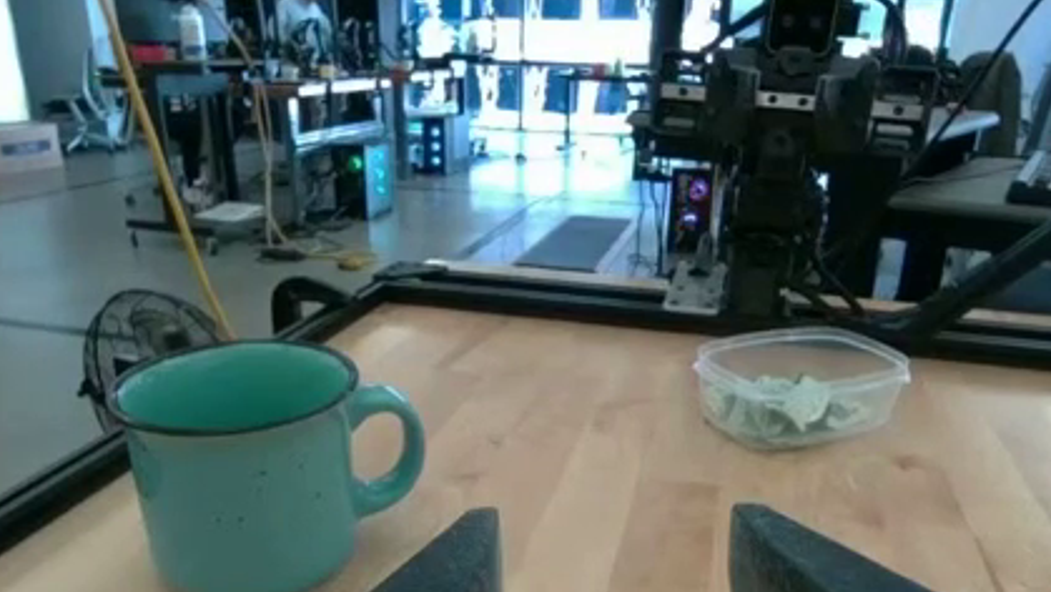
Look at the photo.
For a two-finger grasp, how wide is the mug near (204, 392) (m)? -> 0.135m
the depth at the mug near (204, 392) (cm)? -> 41.2cm
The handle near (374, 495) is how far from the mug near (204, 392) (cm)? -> 10.1cm
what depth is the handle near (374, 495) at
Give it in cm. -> 42.4cm
